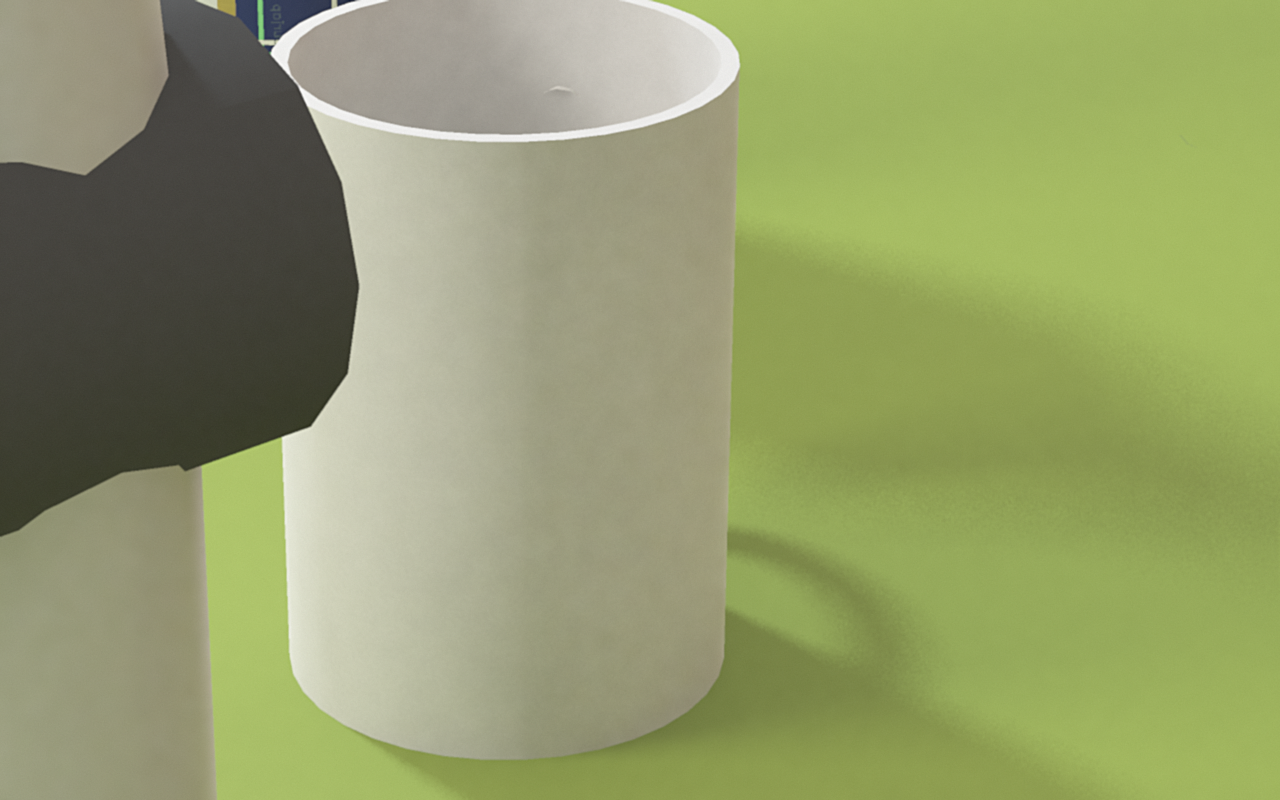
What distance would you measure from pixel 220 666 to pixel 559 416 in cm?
9.4

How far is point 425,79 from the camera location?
612 millimetres

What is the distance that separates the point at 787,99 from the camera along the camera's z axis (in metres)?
0.89

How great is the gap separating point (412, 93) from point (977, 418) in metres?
0.16

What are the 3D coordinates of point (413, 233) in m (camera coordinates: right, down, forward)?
(-0.036, -0.027, 0.550)

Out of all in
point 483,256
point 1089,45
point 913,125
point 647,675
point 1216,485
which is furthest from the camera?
point 1089,45

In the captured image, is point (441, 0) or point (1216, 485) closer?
point (441, 0)

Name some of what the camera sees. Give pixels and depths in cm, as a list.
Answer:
- mug (519, 374): 55.8 cm

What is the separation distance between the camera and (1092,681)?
24.24 inches

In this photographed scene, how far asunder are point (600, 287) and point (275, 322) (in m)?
0.14

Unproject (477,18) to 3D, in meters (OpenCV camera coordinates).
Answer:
(-0.029, -0.068, 0.610)

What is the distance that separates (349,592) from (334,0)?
212mm

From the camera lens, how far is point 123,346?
0.41 m

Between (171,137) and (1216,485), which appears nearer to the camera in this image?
(171,137)

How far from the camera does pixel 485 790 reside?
0.58 metres

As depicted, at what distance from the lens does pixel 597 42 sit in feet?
2.00

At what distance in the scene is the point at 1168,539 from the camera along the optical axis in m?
0.67

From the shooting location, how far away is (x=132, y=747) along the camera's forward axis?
1.447 feet
